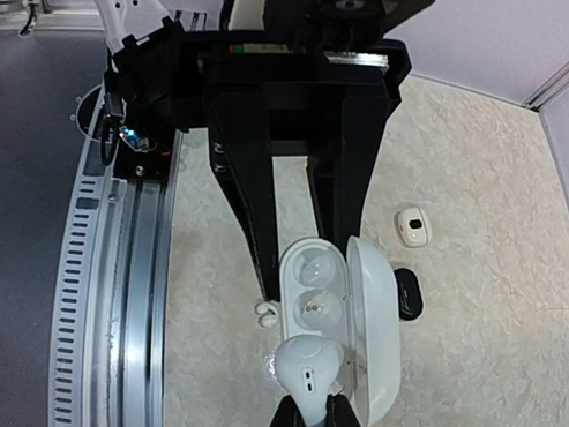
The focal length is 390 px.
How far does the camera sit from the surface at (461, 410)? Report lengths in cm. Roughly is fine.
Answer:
44 cm from the camera.
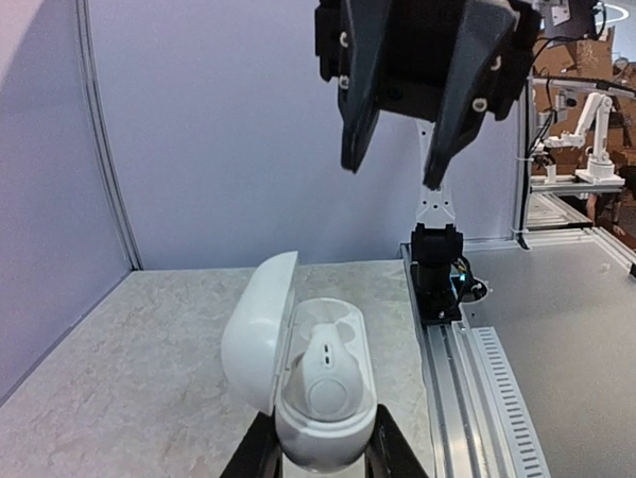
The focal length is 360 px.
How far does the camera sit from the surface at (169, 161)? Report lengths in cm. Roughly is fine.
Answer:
83 cm from the camera.
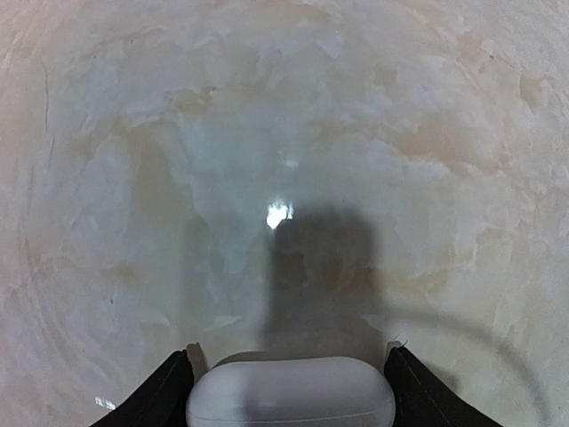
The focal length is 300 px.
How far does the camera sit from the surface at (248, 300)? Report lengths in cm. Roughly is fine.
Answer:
10 cm from the camera.
